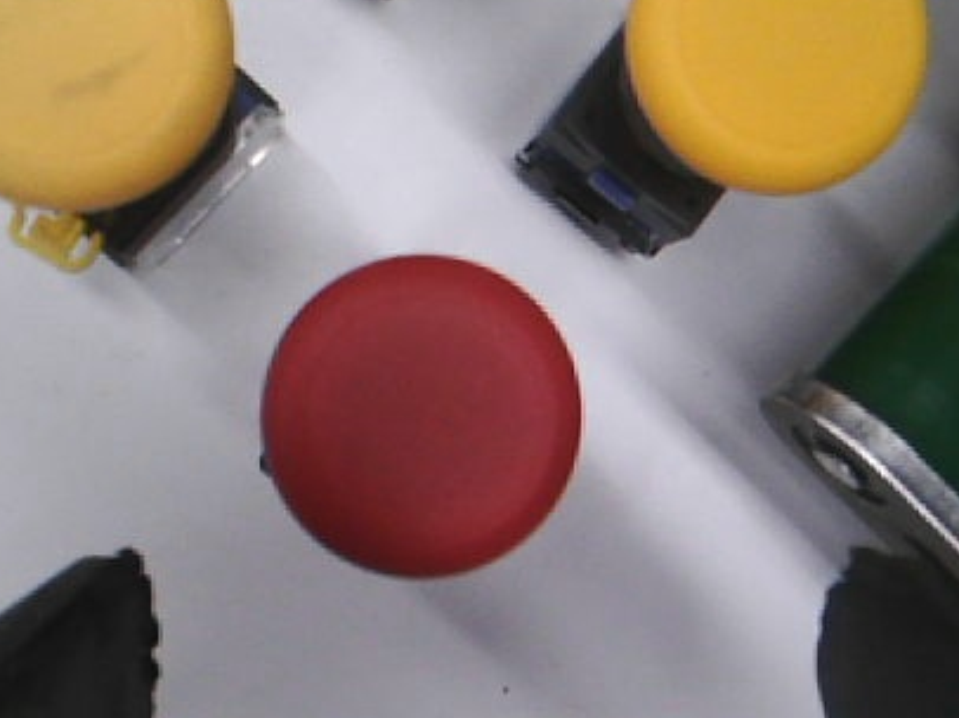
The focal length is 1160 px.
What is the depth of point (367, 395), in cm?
13.4
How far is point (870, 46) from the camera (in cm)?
14.2
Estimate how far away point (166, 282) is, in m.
0.204
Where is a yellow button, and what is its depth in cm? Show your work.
Position in the image: (778, 15)
Opposite edges: (627, 35), (927, 35)
Size in pixels = 927 - 627 = 300 px
True size ≈ 3.7 cm
Depth = focal length * true size / size in pixels = 1160 * 3.7 / 300 = 14.3 cm
